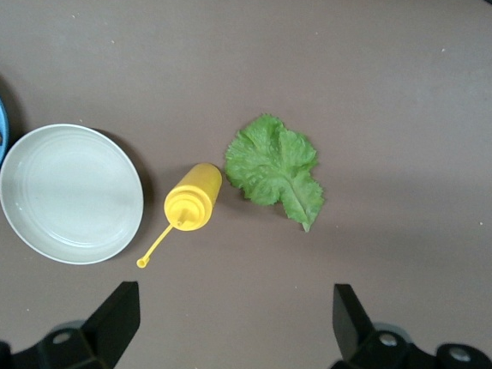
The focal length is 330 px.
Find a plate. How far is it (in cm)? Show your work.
Location: (71, 190)
Opposite edges: (18, 141), (123, 246)
Apparent size = sqrt((123 - 18)^2 + (246 - 141)^2) = 148 px
Actual size: about 19.6 cm
Depth = focal length * actual size / apparent size = 330 * 19.6 / 148 = 43.7 cm
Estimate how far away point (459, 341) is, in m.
0.514
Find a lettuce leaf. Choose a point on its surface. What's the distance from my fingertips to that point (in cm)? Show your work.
Where the fingertips would meet: at (239, 291), depth: about 16.4 cm
Lettuce leaf: at (271, 160), depth: about 44.9 cm
Forward = object depth - fingertip depth = 44.9 - 16.4 = 28.5 cm
Right of the fingertips: about 2.5 cm
Down from the fingertips: about -7.4 cm
Straight-line distance = sqrt(forward^2 + right^2 + down^2) = sqrt(28.5^2 + 2.5^2 + (-7.4)^2) = 29.6 cm
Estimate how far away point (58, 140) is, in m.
0.447
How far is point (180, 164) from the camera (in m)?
0.464
